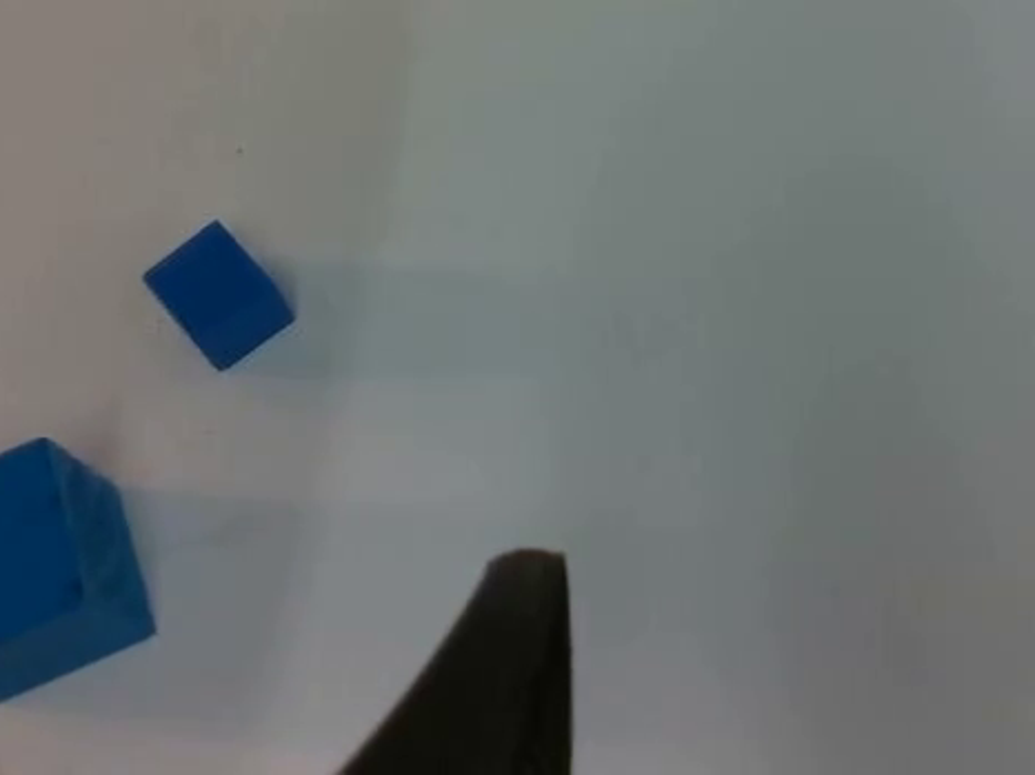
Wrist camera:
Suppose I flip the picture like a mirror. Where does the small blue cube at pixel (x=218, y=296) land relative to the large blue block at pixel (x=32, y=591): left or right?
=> left
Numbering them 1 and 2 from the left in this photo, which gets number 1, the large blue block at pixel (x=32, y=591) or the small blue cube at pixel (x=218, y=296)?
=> the large blue block
